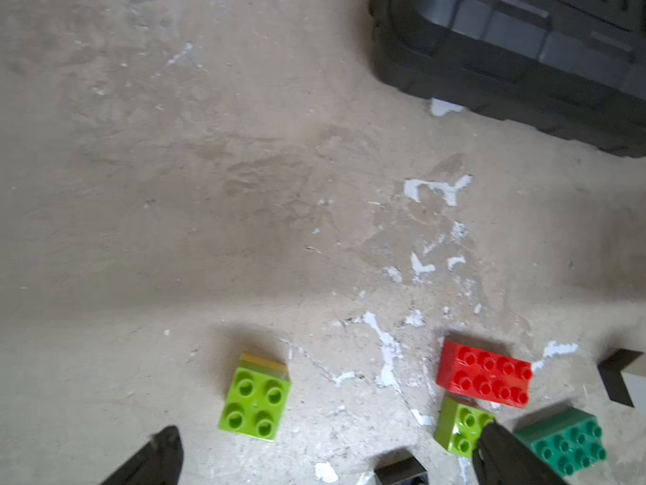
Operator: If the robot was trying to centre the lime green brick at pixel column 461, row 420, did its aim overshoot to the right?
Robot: no
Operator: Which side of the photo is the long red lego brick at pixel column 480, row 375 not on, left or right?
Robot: left
